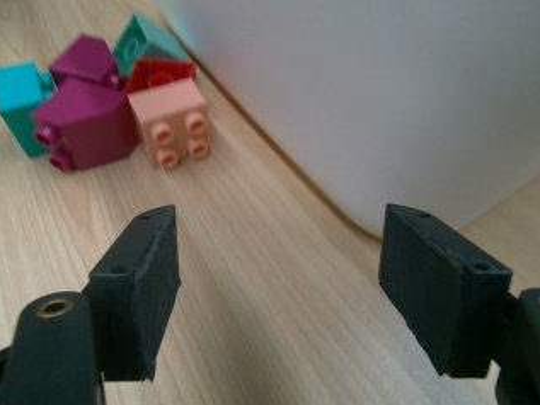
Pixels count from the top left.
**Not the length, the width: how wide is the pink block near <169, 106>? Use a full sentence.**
The real-world width of the pink block near <169, 106> is close to 0.031 metres.

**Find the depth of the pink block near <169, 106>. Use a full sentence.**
In this image, the depth of the pink block near <169, 106> is roughly 0.165 metres.

